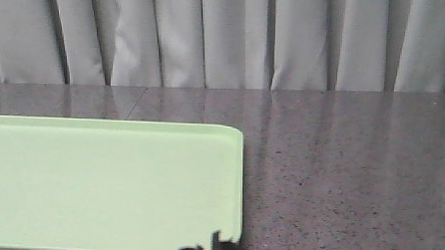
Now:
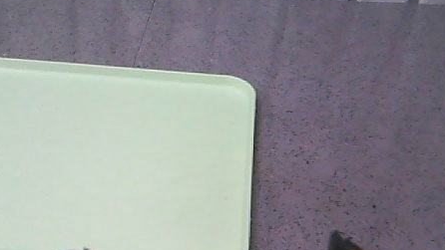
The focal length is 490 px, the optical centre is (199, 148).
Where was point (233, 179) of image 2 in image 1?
[223, 194]
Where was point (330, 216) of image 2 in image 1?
[329, 220]
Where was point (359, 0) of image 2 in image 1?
[338, 89]
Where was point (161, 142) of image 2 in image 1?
[147, 171]
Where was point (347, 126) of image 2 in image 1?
[338, 161]
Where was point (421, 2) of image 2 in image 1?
[396, 90]
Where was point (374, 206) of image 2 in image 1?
[375, 213]
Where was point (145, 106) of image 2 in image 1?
[132, 148]
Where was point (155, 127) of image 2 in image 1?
[141, 161]
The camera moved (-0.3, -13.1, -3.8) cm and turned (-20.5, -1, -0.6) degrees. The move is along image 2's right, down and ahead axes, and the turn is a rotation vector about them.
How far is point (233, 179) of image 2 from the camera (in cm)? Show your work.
In image 1: (223, 194)
Lens distortion: small
Without the rotation = (223, 194) rotated by (20.5, 1, 0.6) degrees = (233, 16)
Parallax in y = 16 - 179 = -163 px
Pixels from centre = 16 - 148 = -132 px
Depth = (focal length * move down - pixels from centre * move ahead) / parallax = (490 * (-13.1) - (-132) * (-3.8)) / (-163) = (-6419 - 501.6) / (-163) = -6920.6 / (-163) = 42.5 cm
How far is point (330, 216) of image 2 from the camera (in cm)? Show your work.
In image 1: (329, 220)
Lens distortion: small
Without the rotation = (329, 220) rotated by (20.5, 1, 0.6) degrees = (340, 44)
Parallax in y = 44 - 216 = -172 px
Pixels from centre = 44 - 148 = -104 px
Depth = (focal length * move down - pixels from centre * move ahead) / parallax = (490 * (-13.1) - (-104) * (-3.8)) / (-172) = (-6419 - 395.2) / (-172) = -6814.2 / (-172) = 39.6 cm
